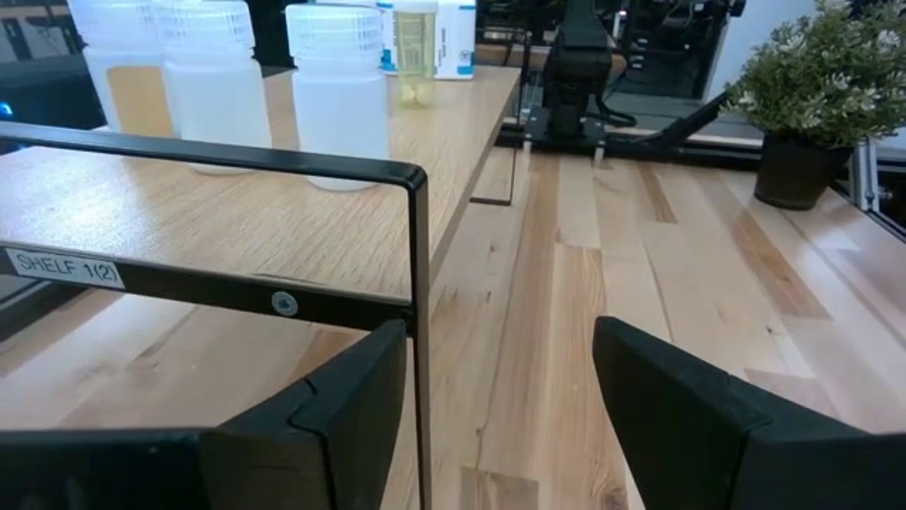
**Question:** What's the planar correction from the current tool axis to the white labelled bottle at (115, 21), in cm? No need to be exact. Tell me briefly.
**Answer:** About 15 centimetres left and 8 centimetres up.

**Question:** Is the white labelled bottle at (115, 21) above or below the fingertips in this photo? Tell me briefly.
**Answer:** In the photo, the white labelled bottle at (115, 21) is above the fingertips.

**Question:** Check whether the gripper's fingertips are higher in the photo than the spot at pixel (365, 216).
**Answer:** No.

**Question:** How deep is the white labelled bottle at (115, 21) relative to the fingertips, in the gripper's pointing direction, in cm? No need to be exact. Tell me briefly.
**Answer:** 10 centimetres from the fingertips.

